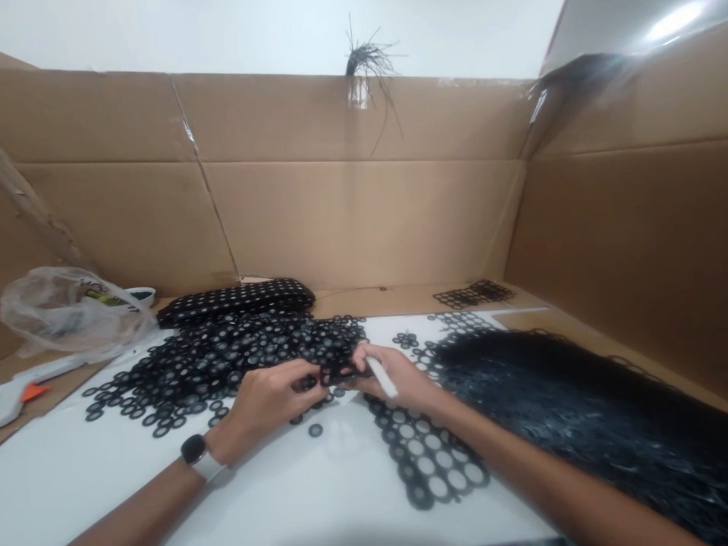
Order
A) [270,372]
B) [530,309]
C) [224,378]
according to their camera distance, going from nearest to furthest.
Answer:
[270,372] < [224,378] < [530,309]

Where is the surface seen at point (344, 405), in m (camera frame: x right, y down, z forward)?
(-0.031, 0.266, 0.363)

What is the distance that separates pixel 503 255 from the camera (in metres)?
0.777

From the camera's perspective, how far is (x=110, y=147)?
1.409ft

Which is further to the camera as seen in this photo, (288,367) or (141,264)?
(141,264)

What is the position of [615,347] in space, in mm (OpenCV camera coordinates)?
(518, 204, 538)

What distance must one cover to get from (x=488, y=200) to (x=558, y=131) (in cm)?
20.0

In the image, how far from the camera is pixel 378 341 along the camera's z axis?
514mm

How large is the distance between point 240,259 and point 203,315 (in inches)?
8.64

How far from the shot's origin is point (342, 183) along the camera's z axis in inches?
22.63

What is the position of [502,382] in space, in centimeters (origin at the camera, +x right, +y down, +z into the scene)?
(21.5, 22.9, 39.5)

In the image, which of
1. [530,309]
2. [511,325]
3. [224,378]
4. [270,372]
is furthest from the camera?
[530,309]

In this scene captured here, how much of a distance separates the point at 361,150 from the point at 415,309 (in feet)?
1.711

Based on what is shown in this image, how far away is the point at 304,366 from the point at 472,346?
0.347 meters

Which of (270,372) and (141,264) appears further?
(141,264)

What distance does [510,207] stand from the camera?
26.39 inches

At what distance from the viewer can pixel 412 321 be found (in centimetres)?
59.2

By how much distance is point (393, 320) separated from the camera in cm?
59.7

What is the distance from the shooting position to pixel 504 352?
478mm

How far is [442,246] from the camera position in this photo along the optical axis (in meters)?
0.720

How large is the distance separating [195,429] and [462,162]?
0.835 m

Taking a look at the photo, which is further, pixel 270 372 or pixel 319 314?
pixel 319 314

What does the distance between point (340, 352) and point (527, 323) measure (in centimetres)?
45.8
